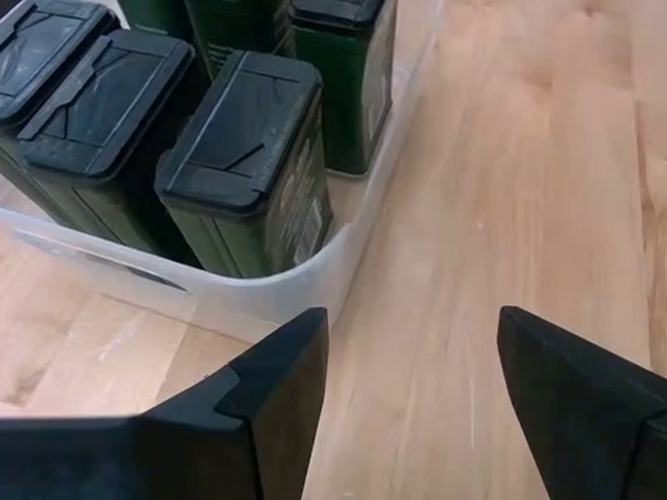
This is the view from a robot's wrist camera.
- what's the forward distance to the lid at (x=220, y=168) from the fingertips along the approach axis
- The lid at (x=220, y=168) is 2.0 cm ahead.
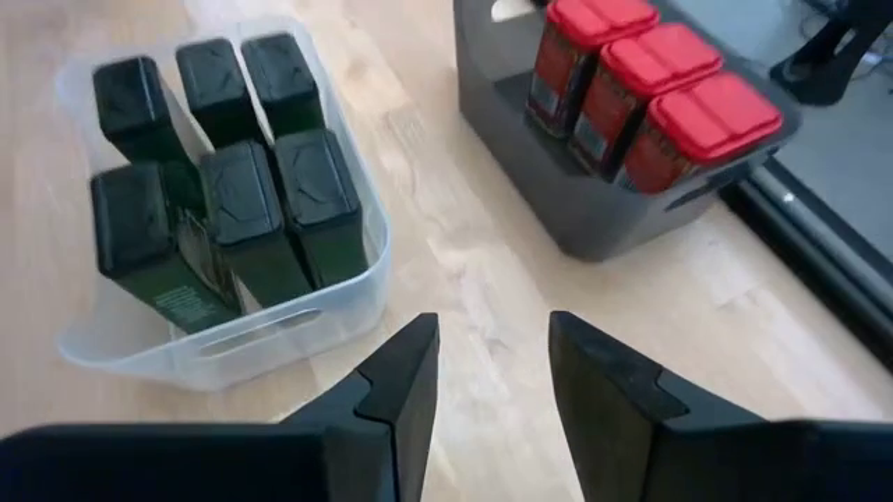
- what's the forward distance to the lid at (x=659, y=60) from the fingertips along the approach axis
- The lid at (x=659, y=60) is 19.2 cm ahead.
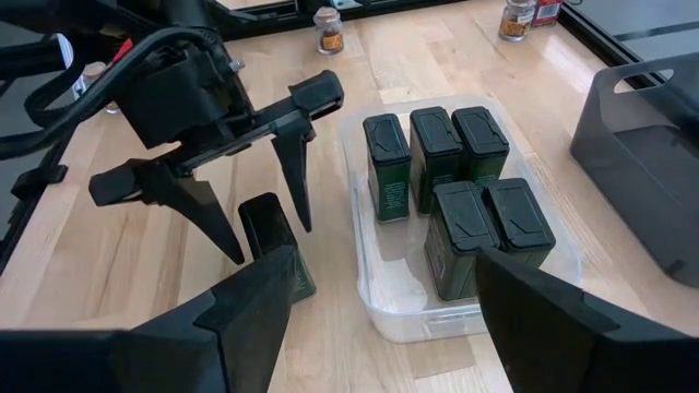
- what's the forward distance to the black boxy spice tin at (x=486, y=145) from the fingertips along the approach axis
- The black boxy spice tin at (x=486, y=145) is 17.6 cm ahead.
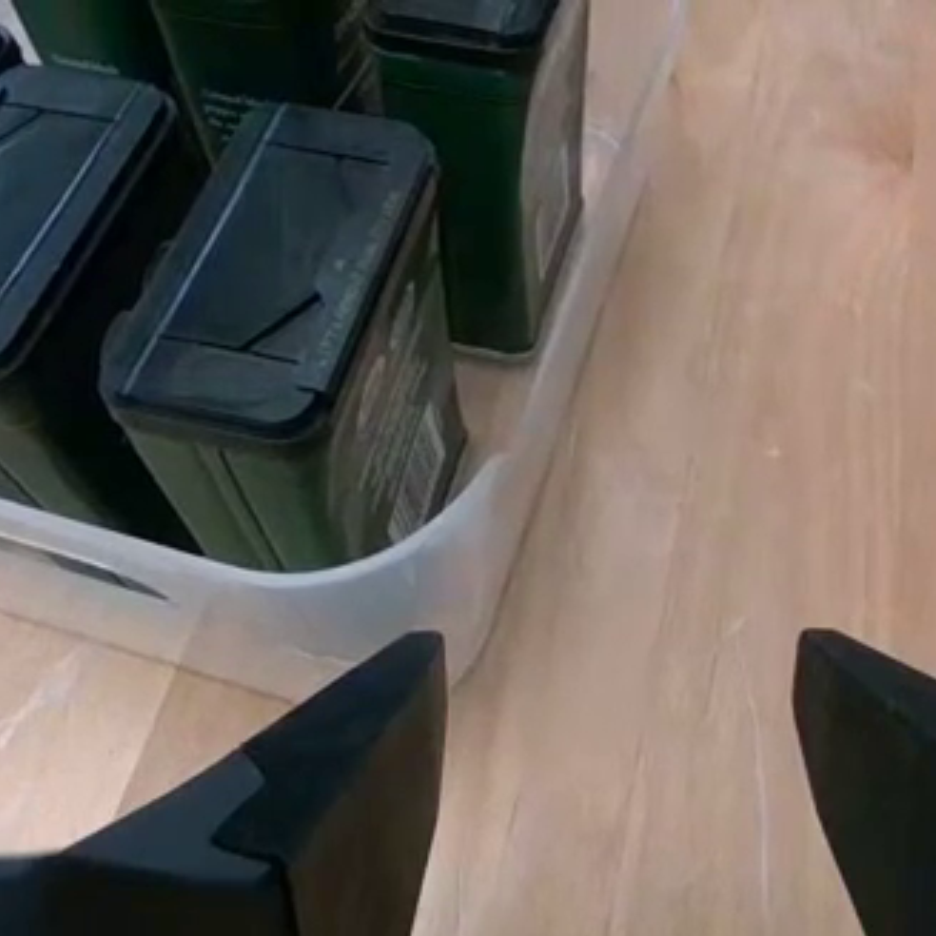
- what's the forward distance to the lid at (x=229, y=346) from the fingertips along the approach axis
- The lid at (x=229, y=346) is 2.0 cm ahead.
